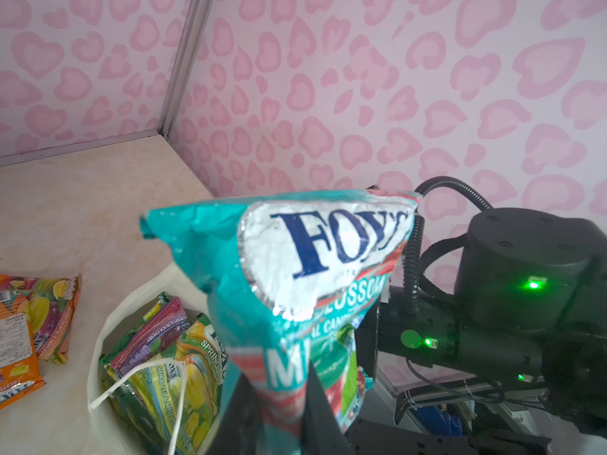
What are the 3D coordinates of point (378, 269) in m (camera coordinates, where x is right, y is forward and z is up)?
(0.029, 0.104, -0.016)

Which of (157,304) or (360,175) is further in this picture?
(360,175)

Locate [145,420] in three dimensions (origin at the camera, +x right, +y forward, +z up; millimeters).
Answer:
(-199, 301, -227)

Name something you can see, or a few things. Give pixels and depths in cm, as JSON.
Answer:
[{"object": "fruit-print pouch", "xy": [53, 311], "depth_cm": 35.1}]

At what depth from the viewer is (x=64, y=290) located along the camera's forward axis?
0.37 meters

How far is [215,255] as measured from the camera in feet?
0.19

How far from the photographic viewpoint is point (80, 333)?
38.8 centimetres

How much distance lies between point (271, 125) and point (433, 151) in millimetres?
358

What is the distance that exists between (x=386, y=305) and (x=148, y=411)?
0.30m

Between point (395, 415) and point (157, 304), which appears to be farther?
point (395, 415)

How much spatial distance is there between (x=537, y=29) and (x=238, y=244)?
55.2 centimetres

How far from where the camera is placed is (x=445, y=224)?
55.7 cm

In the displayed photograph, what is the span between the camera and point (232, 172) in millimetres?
736

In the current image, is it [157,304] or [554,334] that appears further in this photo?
[157,304]

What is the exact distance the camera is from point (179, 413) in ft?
0.95

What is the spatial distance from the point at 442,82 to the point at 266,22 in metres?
0.37

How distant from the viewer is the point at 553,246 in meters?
0.17

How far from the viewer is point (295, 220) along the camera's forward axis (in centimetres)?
7.1
